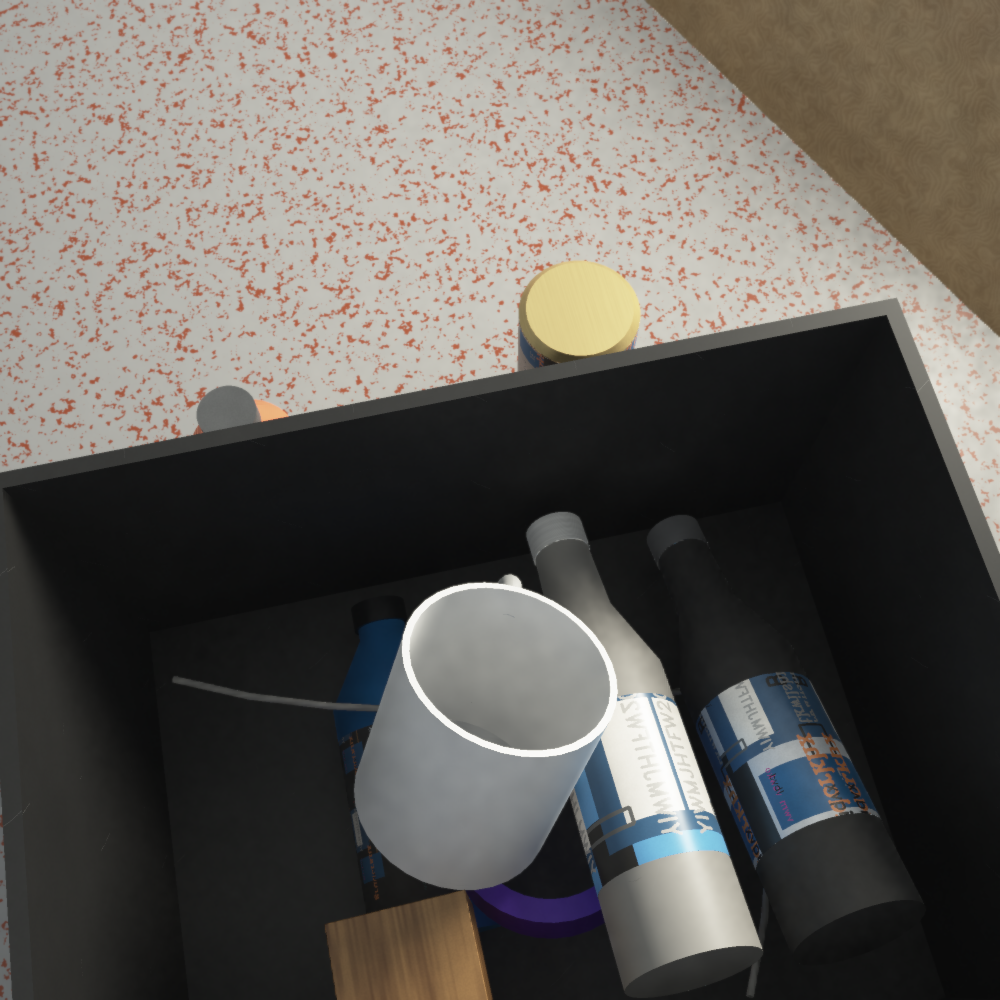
**Depth reading at the bottle at (646, 803) (metres)? Reply in plain English.**
Its depth is about 0.502 meters.

**I'm trying to figure out how much farther back point (834, 57) is than the mug at (497, 695). Any idea (metres)? Reply in plain English.**
0.378 meters.

**Please report the distance between the lens and point (569, 815). Report lengths in metres. Reply in plain English.**
That's 0.649 meters.

**Is it more than 0.4 meters from the camera to point (135, 767)?**
yes

**Please estimate how far point (569, 815) lies from the mug at (497, 695). Report lengths in metres. Reply in plain English.**
About 0.128 meters apart.

**Depth-wise, which is further back, point (369, 883) or point (718, 557)? Reply in plain English.**
It would be point (718, 557).

